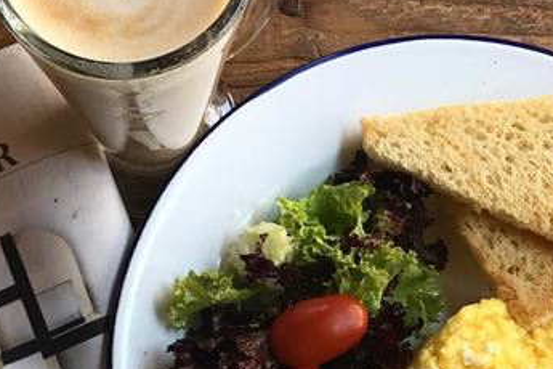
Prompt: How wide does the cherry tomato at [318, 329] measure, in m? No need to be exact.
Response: 0.02

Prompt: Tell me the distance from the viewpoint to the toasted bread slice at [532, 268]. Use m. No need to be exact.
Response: 0.56

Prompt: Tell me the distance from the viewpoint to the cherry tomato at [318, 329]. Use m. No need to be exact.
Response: 0.53

